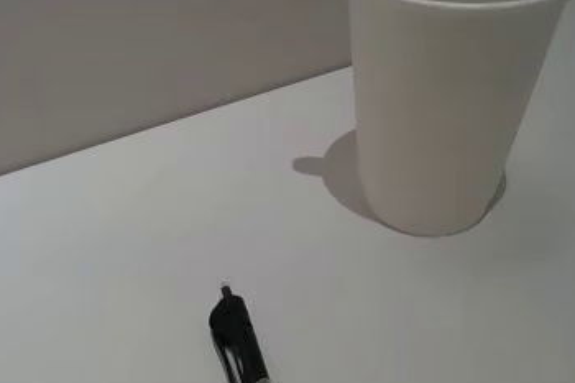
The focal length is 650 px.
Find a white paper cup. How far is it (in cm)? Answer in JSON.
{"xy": [449, 56], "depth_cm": 22.8}
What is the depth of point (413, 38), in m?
0.228
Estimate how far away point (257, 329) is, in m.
0.263
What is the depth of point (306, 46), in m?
0.397
